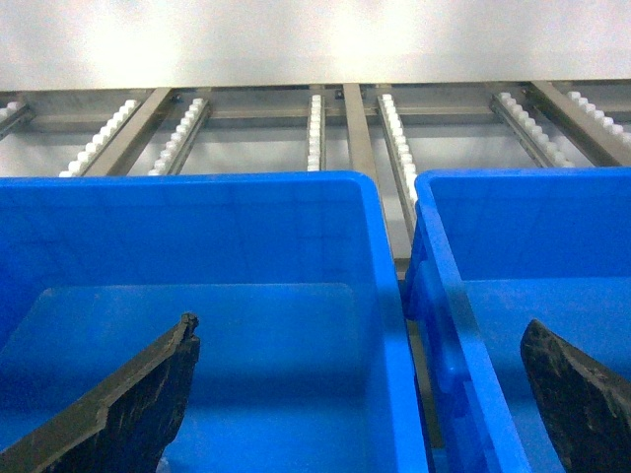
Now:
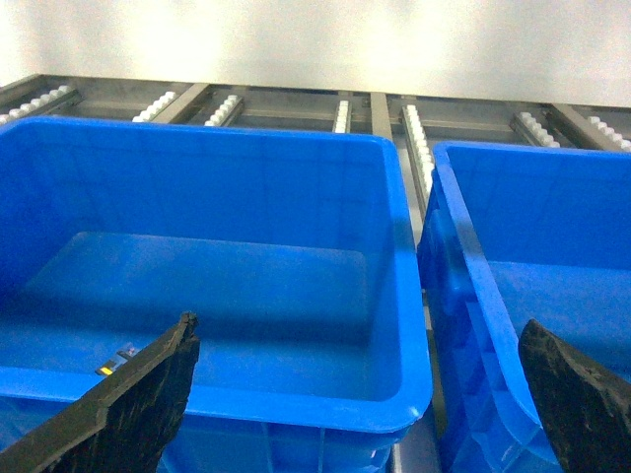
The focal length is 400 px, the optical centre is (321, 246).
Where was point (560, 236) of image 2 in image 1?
[551, 250]
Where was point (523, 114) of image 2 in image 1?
[502, 95]
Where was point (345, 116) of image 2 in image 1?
[319, 114]
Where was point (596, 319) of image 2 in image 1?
[592, 336]
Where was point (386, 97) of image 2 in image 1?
[360, 87]
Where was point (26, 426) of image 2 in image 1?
out of view
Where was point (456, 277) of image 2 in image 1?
[451, 357]
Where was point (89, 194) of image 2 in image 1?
[49, 252]
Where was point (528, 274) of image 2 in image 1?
[521, 290]
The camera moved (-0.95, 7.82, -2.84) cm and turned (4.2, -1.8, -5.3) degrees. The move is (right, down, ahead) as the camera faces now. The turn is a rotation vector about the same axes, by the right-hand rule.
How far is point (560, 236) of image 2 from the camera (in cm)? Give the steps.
Match in image 1: (551, 250)
Lens distortion: small
Without the rotation = (551, 250) rotated by (-4.2, 1.8, 5.3) degrees = (567, 302)
Disparity in y = 302 - 236 = 66 px
Pixels from centre = 302 - 246 = 56 px
Depth = (focal length · move down - pixels from centre · move ahead) / disparity = (400 · 7.82 - 56 · (-2.84)) / 66 = (3128 - (-159.04)) / 66 = 3287.04 / 66 = 49.8 cm
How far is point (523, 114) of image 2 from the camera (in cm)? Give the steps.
Match in image 1: (502, 95)
Lens distortion: small
Without the rotation = (502, 95) rotated by (-4.2, 1.8, 5.3) degrees = (525, 143)
Disparity in y = 143 - 114 = 29 px
Pixels from centre = 143 - 246 = -103 px
Depth = (focal length · move down - pixels from centre · move ahead) / disparity = (400 · 7.82 - (-103) · (-2.84)) / 29 = (3128 - 292.52) / 29 = 2835.48 / 29 = 97.8 cm
